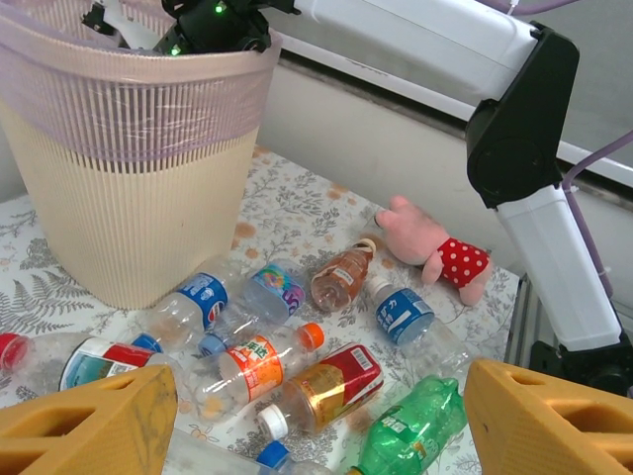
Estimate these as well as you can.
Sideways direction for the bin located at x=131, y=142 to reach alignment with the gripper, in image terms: right.
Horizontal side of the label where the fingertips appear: right
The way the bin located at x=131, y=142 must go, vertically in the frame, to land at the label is down.
